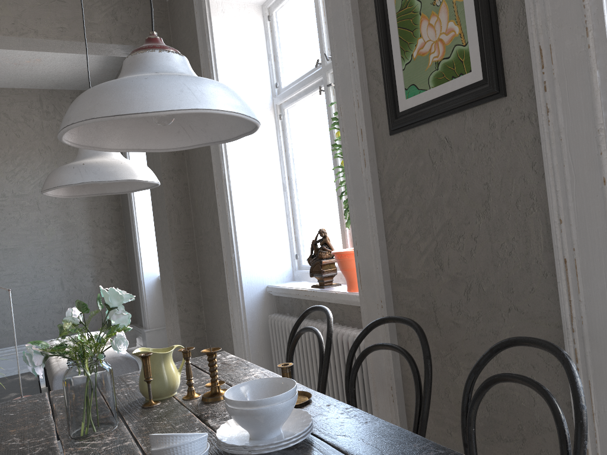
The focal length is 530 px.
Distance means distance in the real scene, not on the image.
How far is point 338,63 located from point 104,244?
5.41 m

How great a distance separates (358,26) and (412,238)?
834 millimetres

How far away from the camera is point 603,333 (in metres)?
1.25

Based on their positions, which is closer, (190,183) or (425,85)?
(425,85)

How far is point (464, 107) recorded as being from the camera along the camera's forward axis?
1576mm

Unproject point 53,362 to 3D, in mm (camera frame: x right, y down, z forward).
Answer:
(-2093, 1034, 4024)

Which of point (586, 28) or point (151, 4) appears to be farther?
point (586, 28)

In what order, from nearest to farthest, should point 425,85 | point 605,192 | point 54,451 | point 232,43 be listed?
point 605,192 → point 54,451 → point 425,85 → point 232,43

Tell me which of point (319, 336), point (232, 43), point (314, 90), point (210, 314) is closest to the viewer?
point (319, 336)

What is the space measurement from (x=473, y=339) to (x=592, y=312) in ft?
1.47

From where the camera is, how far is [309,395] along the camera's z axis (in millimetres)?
1592

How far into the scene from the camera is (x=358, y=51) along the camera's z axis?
199 centimetres

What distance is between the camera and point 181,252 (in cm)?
406

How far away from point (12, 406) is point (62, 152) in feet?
17.2

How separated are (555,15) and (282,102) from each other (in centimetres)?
234

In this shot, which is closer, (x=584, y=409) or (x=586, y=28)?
(x=584, y=409)

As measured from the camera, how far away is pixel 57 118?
6427 mm

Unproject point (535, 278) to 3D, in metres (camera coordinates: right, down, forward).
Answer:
(0.57, 0.14, 1.43)

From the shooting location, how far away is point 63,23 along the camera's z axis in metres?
3.74

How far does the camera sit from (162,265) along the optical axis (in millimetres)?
4315

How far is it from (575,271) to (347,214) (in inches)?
57.3

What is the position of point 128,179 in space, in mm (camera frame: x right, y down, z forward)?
(-632, -153, 1682)

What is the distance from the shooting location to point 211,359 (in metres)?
1.69
